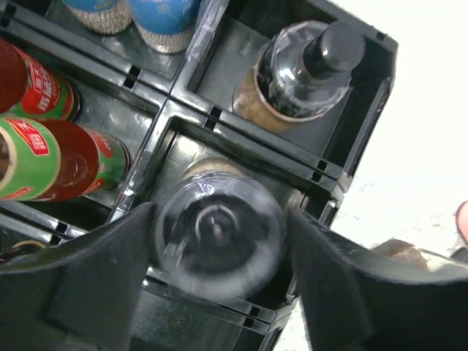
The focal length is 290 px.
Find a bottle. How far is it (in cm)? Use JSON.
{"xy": [54, 160], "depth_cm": 14.4}
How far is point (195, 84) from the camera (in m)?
0.222
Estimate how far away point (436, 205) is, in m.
0.318
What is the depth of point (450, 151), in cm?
31.9
